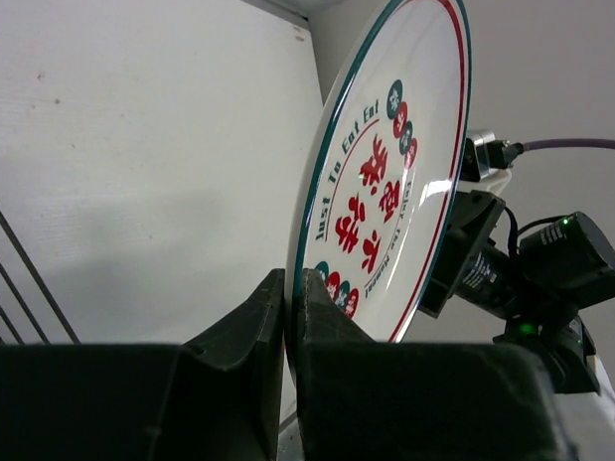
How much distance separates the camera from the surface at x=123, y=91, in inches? I'd say 17.9 in.
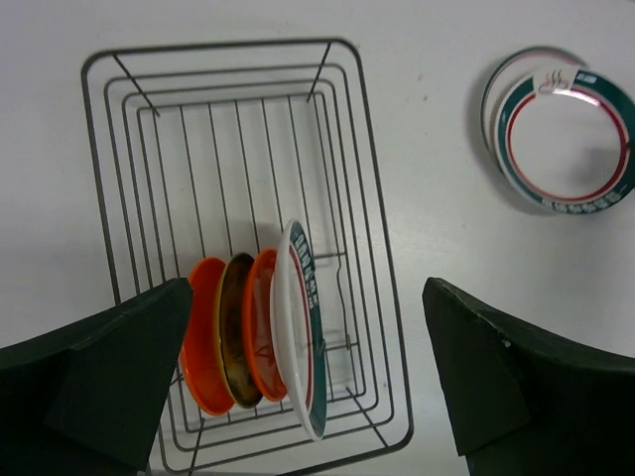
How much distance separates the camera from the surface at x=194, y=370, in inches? I'd say 12.4 in.
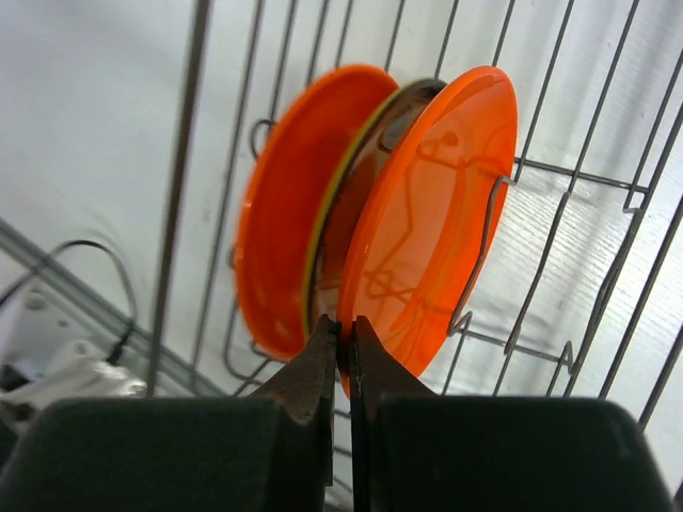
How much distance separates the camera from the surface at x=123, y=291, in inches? I'd say 13.4 in.
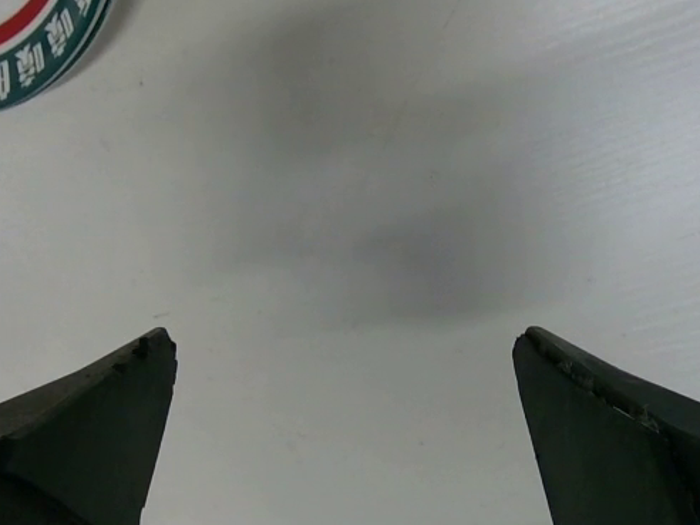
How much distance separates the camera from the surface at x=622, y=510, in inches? I'd say 3.6 in.
